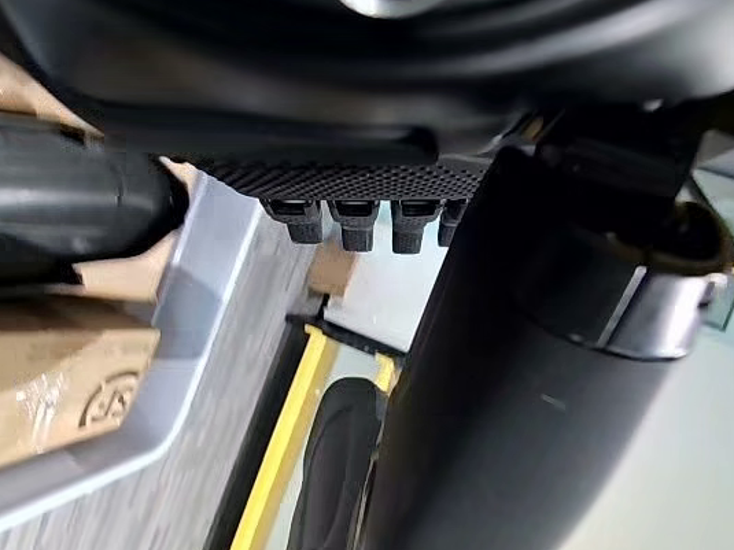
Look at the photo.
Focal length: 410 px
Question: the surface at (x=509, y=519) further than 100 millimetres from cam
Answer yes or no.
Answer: no

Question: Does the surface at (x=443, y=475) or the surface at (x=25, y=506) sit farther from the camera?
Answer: the surface at (x=25, y=506)

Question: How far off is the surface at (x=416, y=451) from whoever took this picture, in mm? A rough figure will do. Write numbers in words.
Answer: sixty-seven millimetres

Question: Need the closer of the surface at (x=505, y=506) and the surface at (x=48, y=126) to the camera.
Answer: the surface at (x=505, y=506)

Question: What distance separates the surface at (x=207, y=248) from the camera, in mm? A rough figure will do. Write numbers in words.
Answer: five hundred eighty millimetres

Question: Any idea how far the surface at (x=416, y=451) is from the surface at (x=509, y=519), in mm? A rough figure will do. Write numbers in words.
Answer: eighteen millimetres

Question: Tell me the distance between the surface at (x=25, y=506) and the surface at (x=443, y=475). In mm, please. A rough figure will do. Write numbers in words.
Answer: five hundred twenty-three millimetres

